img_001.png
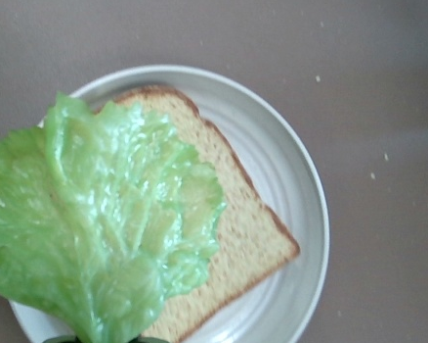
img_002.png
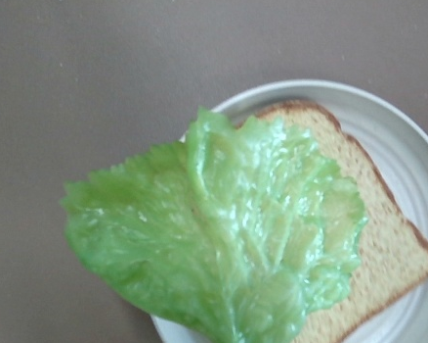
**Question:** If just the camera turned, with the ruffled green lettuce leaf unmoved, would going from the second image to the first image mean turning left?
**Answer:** no

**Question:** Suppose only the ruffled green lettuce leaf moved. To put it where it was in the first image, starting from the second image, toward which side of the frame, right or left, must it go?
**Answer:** left

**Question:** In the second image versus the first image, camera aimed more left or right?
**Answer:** left

